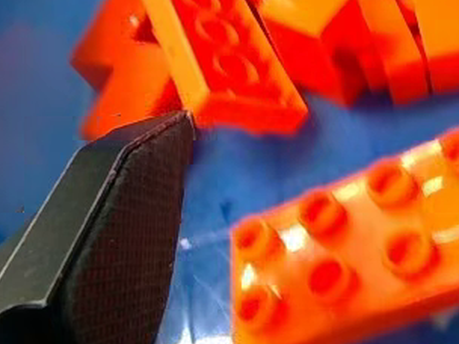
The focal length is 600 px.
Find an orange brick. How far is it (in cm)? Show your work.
Location: (437, 228)
Edge pixels: (348, 178), (401, 324)
Apparent span = √((401 − 348)² + (324 − 178)²) = 155 px
True span ≈ 3.1 cm
Distance = focal length × true span / apparent span = 600 × 3.1 / 155 = 12.0 cm
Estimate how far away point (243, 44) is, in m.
0.153
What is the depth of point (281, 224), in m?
0.125
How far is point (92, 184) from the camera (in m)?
0.072
